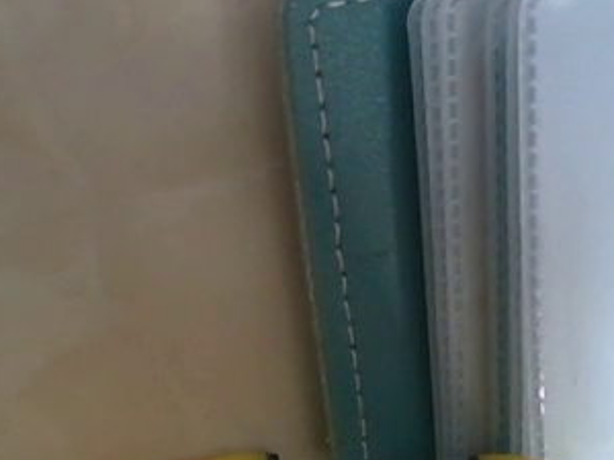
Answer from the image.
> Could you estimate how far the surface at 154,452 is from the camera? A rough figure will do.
9 centimeters
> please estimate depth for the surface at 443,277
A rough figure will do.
9 centimeters
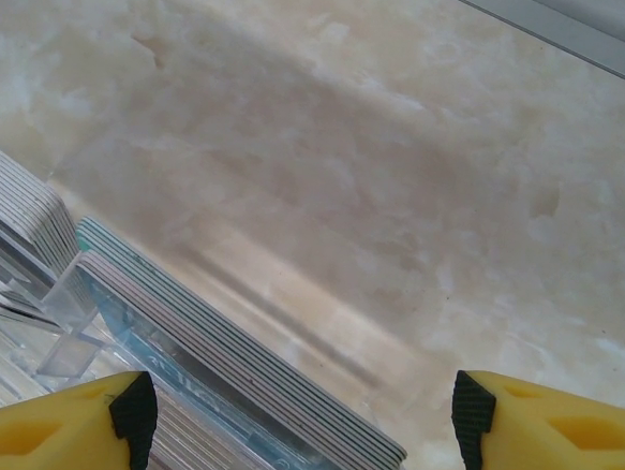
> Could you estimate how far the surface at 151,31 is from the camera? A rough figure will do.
24 centimeters
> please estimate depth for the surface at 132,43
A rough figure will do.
24 centimeters
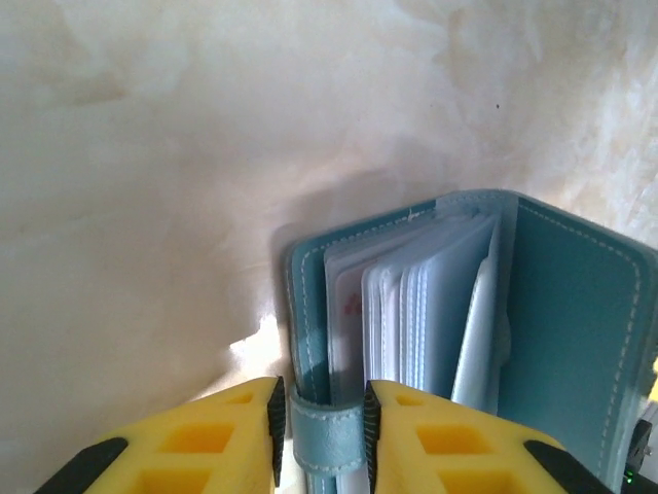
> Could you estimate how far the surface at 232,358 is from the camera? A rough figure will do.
10 centimeters
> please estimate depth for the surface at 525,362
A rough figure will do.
13 centimeters
